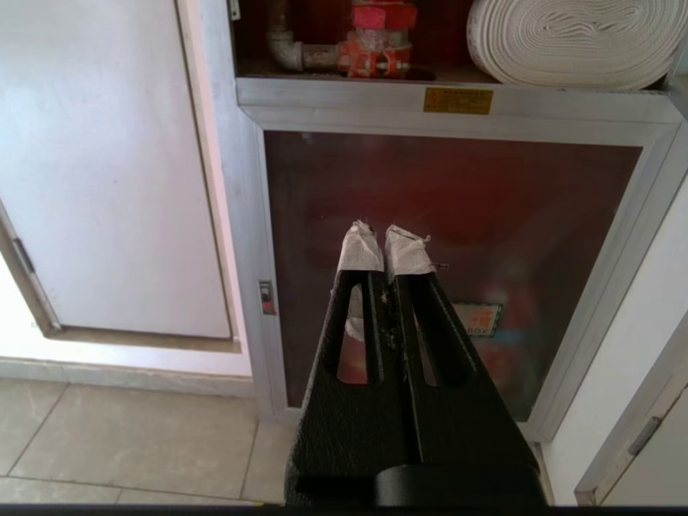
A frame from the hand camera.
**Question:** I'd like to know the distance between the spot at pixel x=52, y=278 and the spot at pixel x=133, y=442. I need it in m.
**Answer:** roughly 0.49 metres

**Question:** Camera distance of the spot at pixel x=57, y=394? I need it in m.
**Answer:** roughly 1.39 metres

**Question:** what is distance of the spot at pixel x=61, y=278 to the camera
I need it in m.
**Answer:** roughly 1.23 metres

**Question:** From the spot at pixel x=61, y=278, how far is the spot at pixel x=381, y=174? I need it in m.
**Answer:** roughly 0.97 metres

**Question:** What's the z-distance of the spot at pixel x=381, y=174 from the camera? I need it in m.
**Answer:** roughly 0.72 metres

